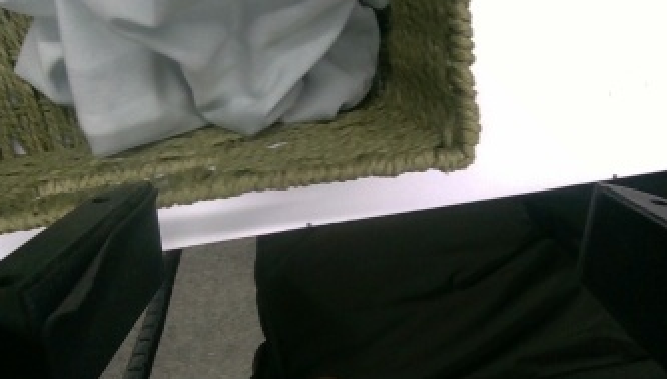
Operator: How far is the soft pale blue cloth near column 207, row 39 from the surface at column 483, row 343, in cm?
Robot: About 29.0cm.
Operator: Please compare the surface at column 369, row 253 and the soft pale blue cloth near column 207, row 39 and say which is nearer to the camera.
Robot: Looks like the soft pale blue cloth near column 207, row 39.
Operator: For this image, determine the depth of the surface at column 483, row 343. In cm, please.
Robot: About 32.8cm from the camera.
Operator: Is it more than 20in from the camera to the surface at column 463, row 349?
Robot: no
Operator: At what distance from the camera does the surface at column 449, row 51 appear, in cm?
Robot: Approximately 13.4cm.
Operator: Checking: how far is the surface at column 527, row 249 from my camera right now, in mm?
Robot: 334mm.
